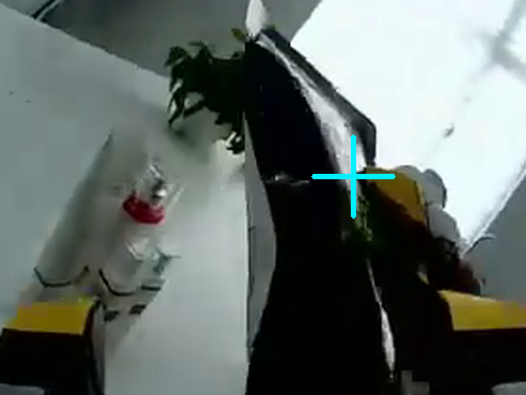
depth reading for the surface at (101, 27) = 10 ft
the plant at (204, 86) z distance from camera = 3 ft
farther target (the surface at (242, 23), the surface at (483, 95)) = the surface at (242, 23)
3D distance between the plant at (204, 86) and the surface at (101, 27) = 9 ft
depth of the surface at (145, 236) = 1 ft
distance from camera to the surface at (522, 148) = 7 ft
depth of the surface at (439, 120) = 8 ft
